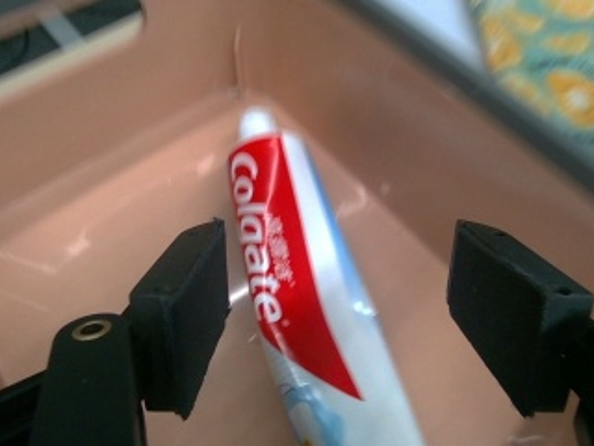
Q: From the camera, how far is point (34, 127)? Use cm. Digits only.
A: 17.7
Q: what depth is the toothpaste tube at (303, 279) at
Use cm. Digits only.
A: 13.6
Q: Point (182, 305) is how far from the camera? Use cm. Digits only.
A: 7.1
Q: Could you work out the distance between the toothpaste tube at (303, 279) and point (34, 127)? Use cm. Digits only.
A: 13.9
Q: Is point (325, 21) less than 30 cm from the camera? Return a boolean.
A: true
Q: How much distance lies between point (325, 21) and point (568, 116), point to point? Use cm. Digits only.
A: 14.9
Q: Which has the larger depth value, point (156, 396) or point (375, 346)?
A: point (375, 346)
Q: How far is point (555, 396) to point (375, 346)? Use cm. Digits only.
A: 7.0
